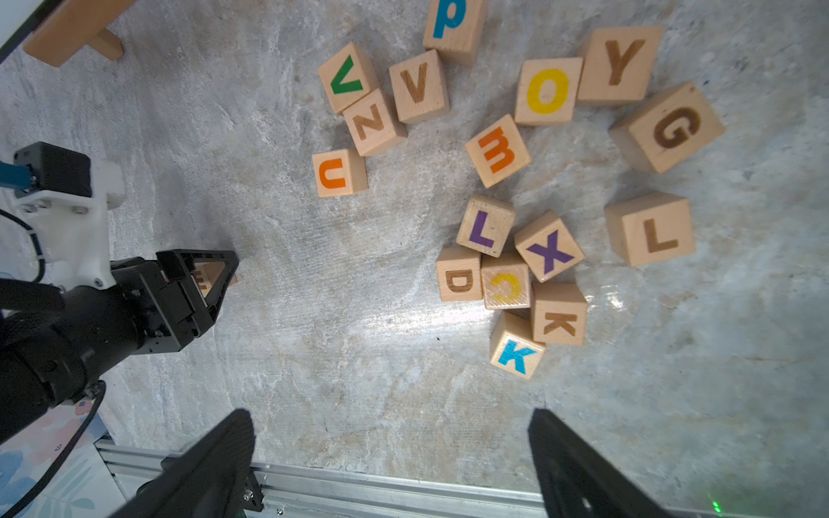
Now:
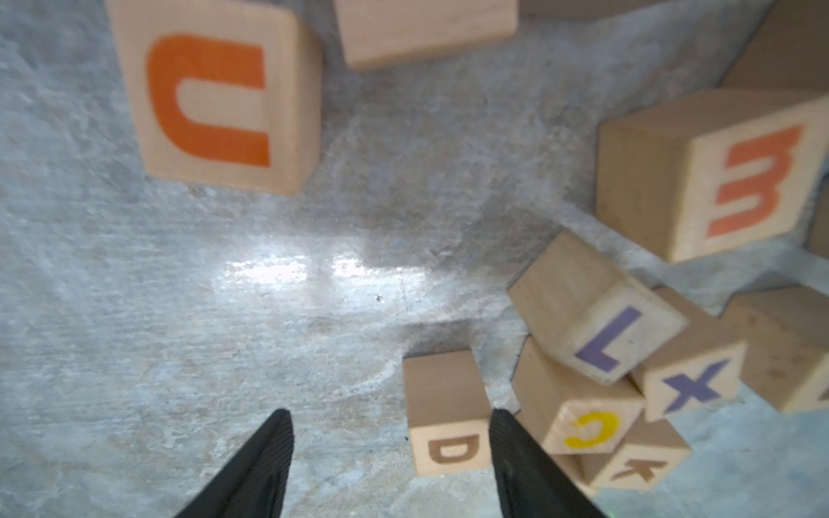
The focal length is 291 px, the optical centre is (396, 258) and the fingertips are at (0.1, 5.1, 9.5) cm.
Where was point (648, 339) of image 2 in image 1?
[500, 225]
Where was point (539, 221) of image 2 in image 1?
[460, 191]
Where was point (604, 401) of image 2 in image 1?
[501, 266]
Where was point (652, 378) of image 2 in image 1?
[520, 249]
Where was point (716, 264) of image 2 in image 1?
[578, 191]
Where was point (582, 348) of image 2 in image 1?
[470, 235]
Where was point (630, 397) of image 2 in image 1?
[517, 263]
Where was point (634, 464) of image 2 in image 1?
[552, 317]
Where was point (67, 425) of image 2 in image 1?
[288, 329]
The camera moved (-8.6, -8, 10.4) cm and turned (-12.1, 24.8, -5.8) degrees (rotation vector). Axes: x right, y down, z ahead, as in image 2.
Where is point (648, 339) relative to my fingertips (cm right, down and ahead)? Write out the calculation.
Match in image 1: (500, 225)
Lens distortion: small
Corrected for the turn = (500, 225) rotated by (12.1, -24.8, 5.8) degrees = (377, 168)
Disparity in x = 377 - 648 = -271 px
Pixels from centre = 377 - 396 = -19 px
Depth = (focal length * move right - pixels from centre * move ahead) / disparity = (291 * (-8.6) - (-19) * 10.4) / (-271) = (-2502.6 - (-197.6)) / (-271) = -2305 / (-271) = 8.5 cm
Right of the camera: about 7.4 cm
Down from the camera: about 2.2 cm
Offset = (right, down, depth) - fingertips = (7.4, 2.2, 8.5) - (0.1, 5.1, 9.5) = (7.3, -2.9, -1.0) cm
If I closed now, would that point be between the fingertips? no
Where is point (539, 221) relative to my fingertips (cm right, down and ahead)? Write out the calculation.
Match in image 1: (460, 191)
Lens distortion: small
Corrected for the turn = (460, 191) rotated by (12.1, -24.8, 5.8) degrees = (342, 123)
Disparity in x = 342 - 539 = -197 px
Pixels from centre = 342 - 396 = -54 px
Depth = (focal length * move right - pixels from centre * move ahead) / disparity = (291 * (-8.6) - (-54) * 10.4) / (-197) = (-2502.6 - (-561.6)) / (-197) = -1941 / (-197) = 9.9 cm
Right of the camera = (x - centre x) * depth / focal length = (539 - 396) * 9.9 / 291 = 4.9 cm
Down from the camera = (y - centre y) * depth / focal length = (221 - 258) * 9.9 / 291 = -1.3 cm
Offset = (right, down, depth) - fingertips = (4.9, -1.3, 9.9) - (0.1, 5.1, 9.5) = (4.8, -6.4, 0.4) cm
If I closed now, would that point be between the fingertips? no
